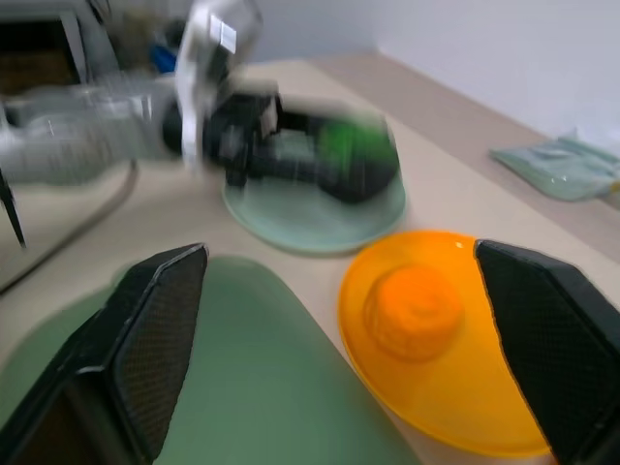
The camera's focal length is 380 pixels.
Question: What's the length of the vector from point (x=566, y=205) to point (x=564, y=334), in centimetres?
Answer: The estimated distance from point (x=564, y=334) to point (x=566, y=205) is 48.8 cm.

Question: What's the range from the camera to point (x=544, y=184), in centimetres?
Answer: Point (x=544, y=184) has a depth from the camera of 48.8 cm.

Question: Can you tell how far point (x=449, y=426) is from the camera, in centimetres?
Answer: The z-distance from the camera to point (x=449, y=426) is 24.6 cm.

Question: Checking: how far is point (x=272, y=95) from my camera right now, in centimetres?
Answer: In this image, the depth of point (x=272, y=95) is roughly 28.1 cm.

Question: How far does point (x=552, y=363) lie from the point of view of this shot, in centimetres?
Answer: Point (x=552, y=363) is at a depth of 6.9 cm.

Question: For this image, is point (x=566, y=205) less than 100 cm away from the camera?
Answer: yes

